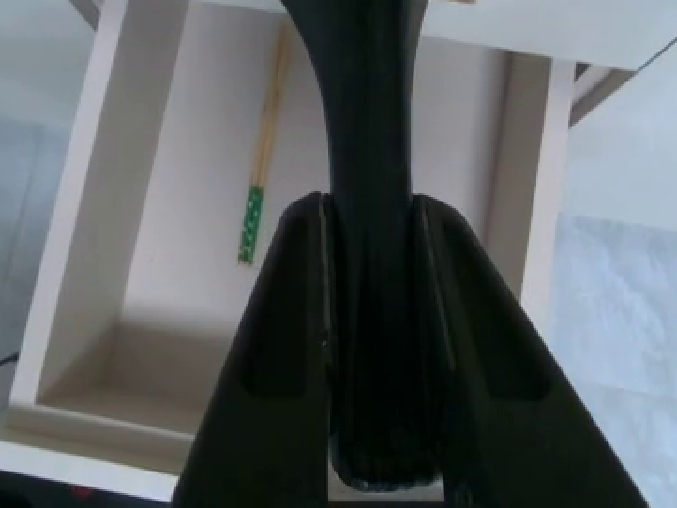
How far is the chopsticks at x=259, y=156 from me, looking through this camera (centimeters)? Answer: 53.9 centimeters
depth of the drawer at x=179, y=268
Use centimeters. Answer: 54.7 centimeters
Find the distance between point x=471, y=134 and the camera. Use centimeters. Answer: 54.3 centimeters
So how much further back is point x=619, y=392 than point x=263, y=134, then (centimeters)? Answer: 34.0 centimeters
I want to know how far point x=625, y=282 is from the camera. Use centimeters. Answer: 86.5 centimeters
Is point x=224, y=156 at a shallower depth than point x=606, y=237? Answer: Yes
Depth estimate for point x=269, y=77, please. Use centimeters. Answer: 53.9 centimeters
